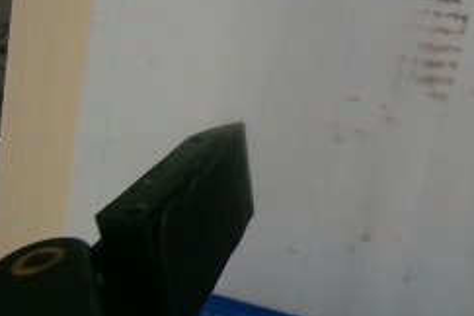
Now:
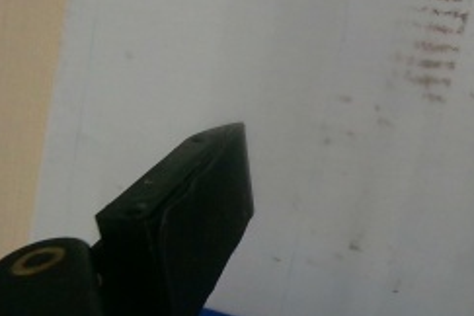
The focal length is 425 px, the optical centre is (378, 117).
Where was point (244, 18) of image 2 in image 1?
[257, 25]
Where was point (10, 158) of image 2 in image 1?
[43, 162]
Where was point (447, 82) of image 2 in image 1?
[450, 81]
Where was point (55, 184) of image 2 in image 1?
[85, 185]
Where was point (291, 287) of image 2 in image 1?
[307, 277]
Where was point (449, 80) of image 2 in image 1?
[452, 79]
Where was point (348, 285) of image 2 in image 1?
[360, 275]
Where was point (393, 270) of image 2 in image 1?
[402, 259]
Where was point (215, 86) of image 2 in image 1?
[231, 90]
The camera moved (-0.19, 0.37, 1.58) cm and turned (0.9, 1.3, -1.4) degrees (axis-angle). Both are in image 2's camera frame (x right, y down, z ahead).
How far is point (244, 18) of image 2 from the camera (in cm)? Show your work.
In image 1: (257, 25)
Lens distortion: small
Without the rotation = (257, 25) rotated by (-0.9, -1.3, 1.4) degrees = (249, 28)
Parallax in y = 28 - 18 = 10 px
Pixels from centre = 28 - 117 = -89 px
Depth = (focal length * move down - pixels from centre * move ahead) / parallax = (425 * 0.37 - (-89) * 1.58) / 10 = (157.25 - (-140.62)) / 10 = 297.87 / 10 = 29.8 cm
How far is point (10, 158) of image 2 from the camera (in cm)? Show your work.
In image 1: (43, 162)
Lens distortion: too large to triangulate
Depth by eye ~ 32.3 cm
